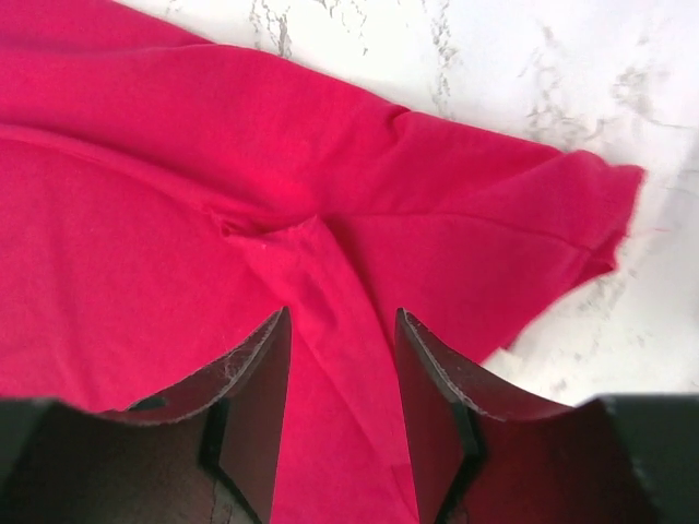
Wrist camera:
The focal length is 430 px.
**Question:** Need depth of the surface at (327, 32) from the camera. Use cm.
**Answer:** 25.4 cm

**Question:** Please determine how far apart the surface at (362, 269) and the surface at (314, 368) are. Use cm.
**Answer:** 7.0 cm

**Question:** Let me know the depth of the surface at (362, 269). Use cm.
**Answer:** 25.9 cm

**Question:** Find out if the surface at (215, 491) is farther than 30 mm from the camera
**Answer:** yes

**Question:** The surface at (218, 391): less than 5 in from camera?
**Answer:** yes

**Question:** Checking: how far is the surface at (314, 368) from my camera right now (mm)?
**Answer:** 269 mm

